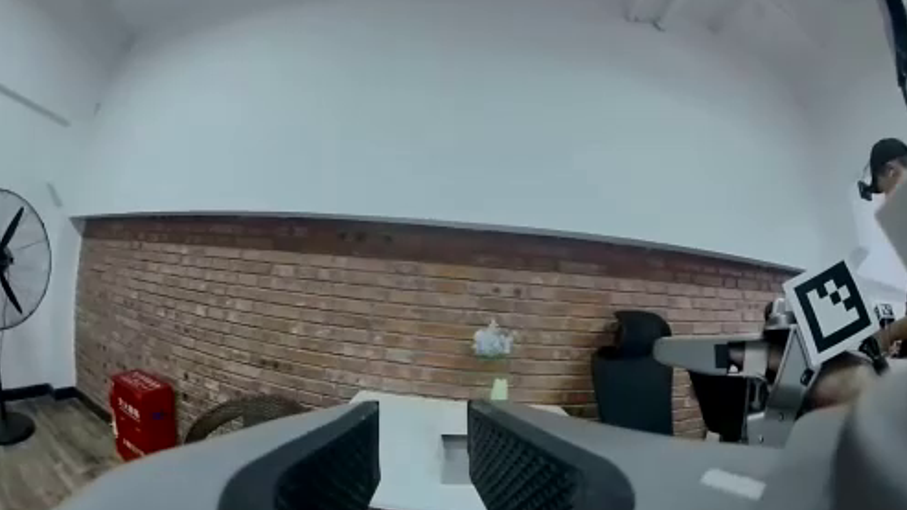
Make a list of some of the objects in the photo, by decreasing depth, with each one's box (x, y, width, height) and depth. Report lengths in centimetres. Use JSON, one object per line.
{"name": "brown wicker chair", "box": [180, 394, 127, 52], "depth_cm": 96.1}
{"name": "black office chair", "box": [591, 311, 82, 124], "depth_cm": 85.9}

